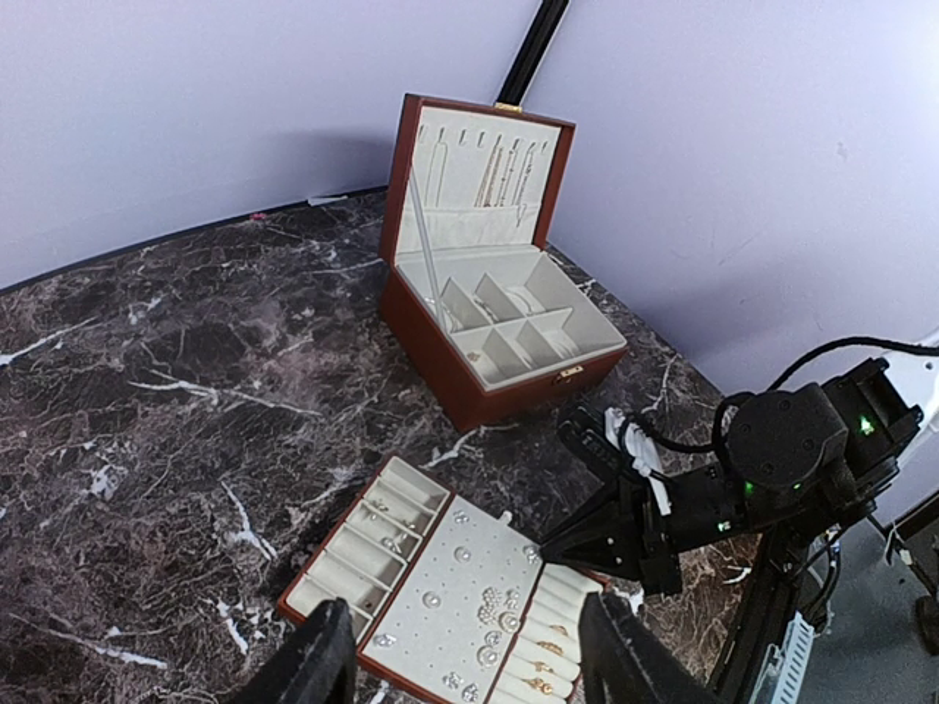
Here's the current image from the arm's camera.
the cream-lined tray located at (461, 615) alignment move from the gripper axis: Left 0.001m and down 0.208m.
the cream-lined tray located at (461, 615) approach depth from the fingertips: 0.155m.
